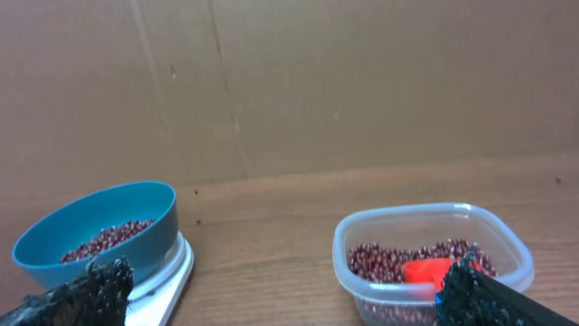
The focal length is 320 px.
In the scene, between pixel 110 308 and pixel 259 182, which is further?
pixel 259 182

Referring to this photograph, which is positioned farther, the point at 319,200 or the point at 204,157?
the point at 204,157

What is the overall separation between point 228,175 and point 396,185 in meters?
0.328

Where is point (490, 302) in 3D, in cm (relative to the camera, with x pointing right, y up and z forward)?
(4.7, -3.3, 7.4)

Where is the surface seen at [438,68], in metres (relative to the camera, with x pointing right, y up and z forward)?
(0.251, 0.159, 0.536)

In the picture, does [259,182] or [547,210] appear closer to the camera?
[547,210]

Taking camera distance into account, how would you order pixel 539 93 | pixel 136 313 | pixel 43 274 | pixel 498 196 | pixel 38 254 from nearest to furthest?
pixel 43 274 < pixel 136 313 < pixel 38 254 < pixel 498 196 < pixel 539 93

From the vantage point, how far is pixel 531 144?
56.9cm

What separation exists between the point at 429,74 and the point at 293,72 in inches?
9.10

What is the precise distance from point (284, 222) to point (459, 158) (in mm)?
355

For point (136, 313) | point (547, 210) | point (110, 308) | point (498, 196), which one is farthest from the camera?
point (498, 196)

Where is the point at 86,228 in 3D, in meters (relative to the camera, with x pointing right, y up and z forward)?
(-0.266, -0.086, 0.418)

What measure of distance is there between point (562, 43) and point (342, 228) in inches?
19.36

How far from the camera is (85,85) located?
2.016 ft

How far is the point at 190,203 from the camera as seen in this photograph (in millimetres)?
587

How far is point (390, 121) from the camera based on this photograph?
22.81 inches

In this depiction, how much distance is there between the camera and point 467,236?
0.329 m

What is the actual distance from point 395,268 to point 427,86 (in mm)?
358

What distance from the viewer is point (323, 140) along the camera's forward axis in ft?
1.993

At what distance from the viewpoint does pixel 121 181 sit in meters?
0.693

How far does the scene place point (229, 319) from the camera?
1.086ft

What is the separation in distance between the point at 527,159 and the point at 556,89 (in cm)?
12.4

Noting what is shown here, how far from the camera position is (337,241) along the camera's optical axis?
0.305 m
